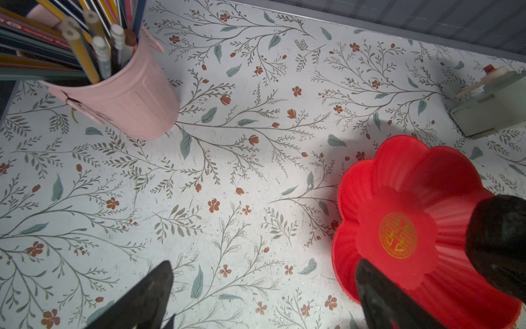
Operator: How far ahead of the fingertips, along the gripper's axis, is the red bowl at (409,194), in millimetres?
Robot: 173 millimetres
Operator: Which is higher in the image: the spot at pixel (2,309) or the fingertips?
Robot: The fingertips
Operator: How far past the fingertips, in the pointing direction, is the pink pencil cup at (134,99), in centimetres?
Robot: 13.5 centimetres
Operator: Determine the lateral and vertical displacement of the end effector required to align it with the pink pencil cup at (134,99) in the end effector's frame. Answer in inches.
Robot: Left by 5.1 inches, up by 2.3 inches
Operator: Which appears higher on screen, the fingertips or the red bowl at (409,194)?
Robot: The red bowl at (409,194)
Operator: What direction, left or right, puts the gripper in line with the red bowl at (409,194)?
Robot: Right
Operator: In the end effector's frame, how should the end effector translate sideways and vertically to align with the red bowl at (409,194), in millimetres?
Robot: Right by 232 millimetres, down by 80 millimetres
